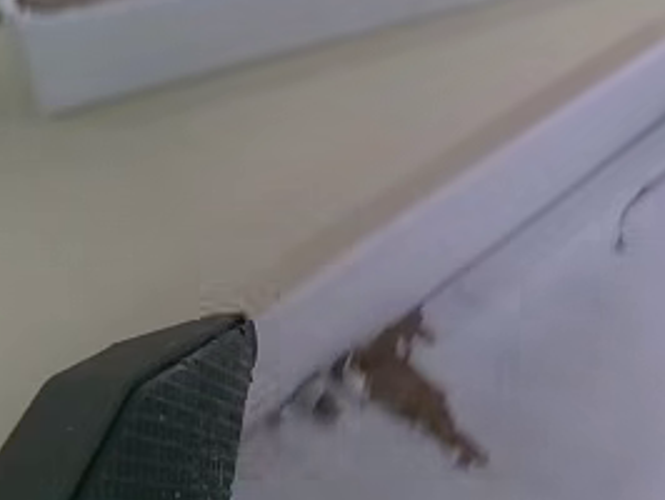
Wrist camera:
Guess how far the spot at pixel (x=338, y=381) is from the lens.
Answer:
Approx. 17.7 centimeters
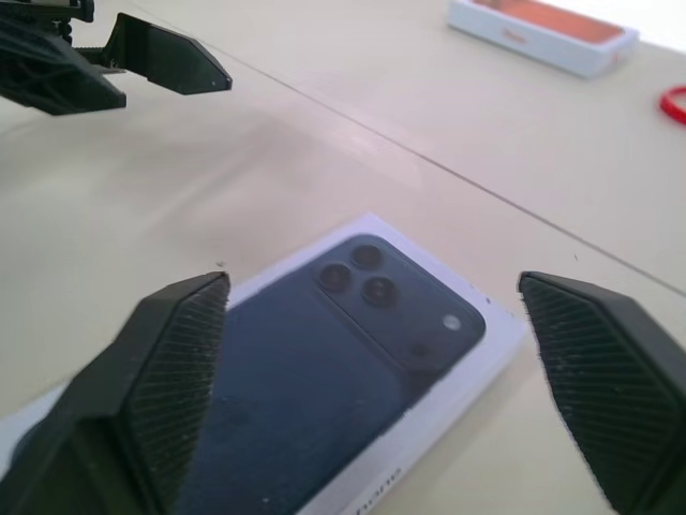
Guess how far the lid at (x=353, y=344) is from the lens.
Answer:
Approx. 17.1 centimeters
